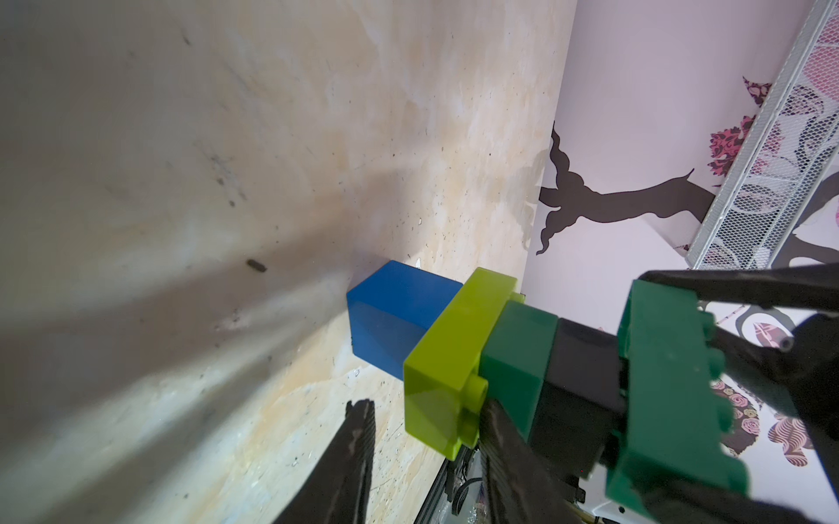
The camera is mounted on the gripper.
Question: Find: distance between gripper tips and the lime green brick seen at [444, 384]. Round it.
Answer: Around 2 cm, I'd say.

